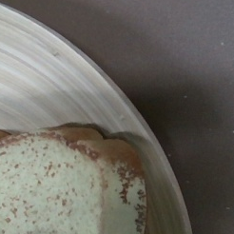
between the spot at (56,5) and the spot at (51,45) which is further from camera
The spot at (56,5).
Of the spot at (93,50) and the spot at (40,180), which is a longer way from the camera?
The spot at (93,50).
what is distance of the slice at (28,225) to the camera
Approx. 18.8 cm.
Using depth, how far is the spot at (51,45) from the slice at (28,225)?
Approx. 9.0 cm.
